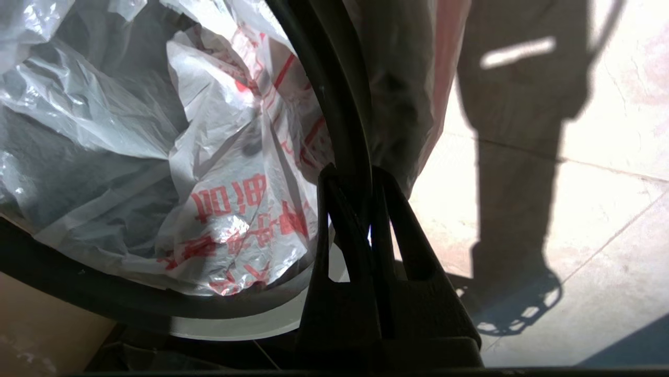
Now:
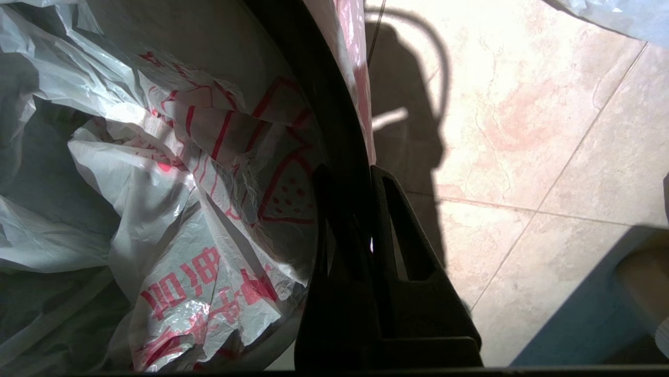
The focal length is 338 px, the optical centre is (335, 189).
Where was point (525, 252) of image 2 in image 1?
[647, 231]
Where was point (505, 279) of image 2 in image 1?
[613, 258]
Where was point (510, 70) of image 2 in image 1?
out of view
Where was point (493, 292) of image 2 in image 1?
[593, 270]
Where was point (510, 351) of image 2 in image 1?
[605, 337]
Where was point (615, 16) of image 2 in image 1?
out of view
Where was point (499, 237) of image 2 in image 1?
[613, 209]
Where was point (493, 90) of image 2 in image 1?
[641, 20]
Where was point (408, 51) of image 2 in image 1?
out of view
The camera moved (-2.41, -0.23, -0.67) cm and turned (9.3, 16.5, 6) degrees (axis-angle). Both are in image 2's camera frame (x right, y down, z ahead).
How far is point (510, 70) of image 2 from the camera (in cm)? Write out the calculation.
Same point in image 1: out of view, so can't triangulate
Estimated depth ~ 37.5 cm
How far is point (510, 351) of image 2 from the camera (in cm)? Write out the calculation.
Same point in image 1: (605, 337)
Lens distortion: small
With the camera's turn undone = (605, 337) rotated by (-9.3, -16.5, -6) degrees = (500, 353)
Parallax in x = 500 - 510 = -10 px
Pixels from centre = 500 - 335 = 165 px
Depth = (focal length * move right - pixels from centre * move ahead) / parallax = (338 * (-2.41) - 165 * (-0.67)) / (-10) = (-814.58 - (-110.55)) / (-10) = -704.03 / (-10) = 70.4 cm
